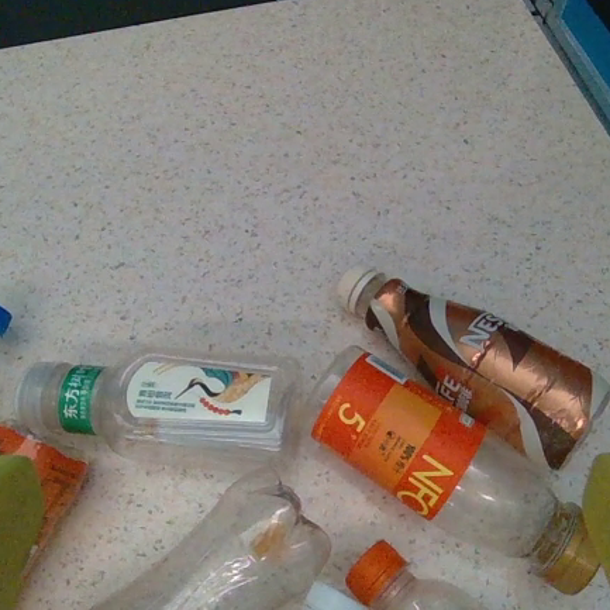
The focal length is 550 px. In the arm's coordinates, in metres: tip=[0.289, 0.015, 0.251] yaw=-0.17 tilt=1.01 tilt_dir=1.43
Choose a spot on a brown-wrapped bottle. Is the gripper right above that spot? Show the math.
Brown-wrapped bottle: at (483, 364)
Where the gripper would land: (334, 574)
Error right in the image ≈ 0.083 m
Error up in the image ≈ 0.095 m
Image right, in the arm's axes = (cos(yaw), sin(yaw)) = (cos(-0.17), sin(-0.17)) = (0.986, -0.169)
Image up, in the arm's axes = (-sin(yaw), cos(yaw)) = (0.169, 0.986)
Move = error right × image right + error up × image up = 0.083 × (0.986, -0.169) + 0.095 × (0.169, 0.986) = (0.098, 0.080) m
Target = tip + move = (0.289, 0.015) + (0.098, 0.080) = (0.387, 0.095) m
Distance to move = √(0.098² + 0.080²) = 0.127 m
Lined up (within 0.02 m)? 0.127 ≥ 0.02, so no
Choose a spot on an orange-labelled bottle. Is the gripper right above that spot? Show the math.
Orange-labelled bottle: at (441, 455)
Where the gripper would land: (334, 574)
Error right in the image ≈ 0.055 m
Error up in the image ≈ 0.048 m
Image right, in the arm's axes = (cos(yaw), sin(yaw)) = (cos(-0.17), sin(-0.17)) = (0.986, -0.169)
Image up, in the arm's axes = (-sin(yaw), cos(yaw)) = (0.169, 0.986)
Move = error right × image right + error up × image up = 0.055 × (0.986, -0.169) + 0.048 × (0.169, 0.986) = (0.062, 0.038) m
Target = tip + move = (0.289, 0.015) + (0.062, 0.038) = (0.351, 0.053) m
Distance to move = √(0.062² + 0.038²) = 0.073 m
Lined up (within 0.02 m)? 0.073 ≥ 0.02, so no
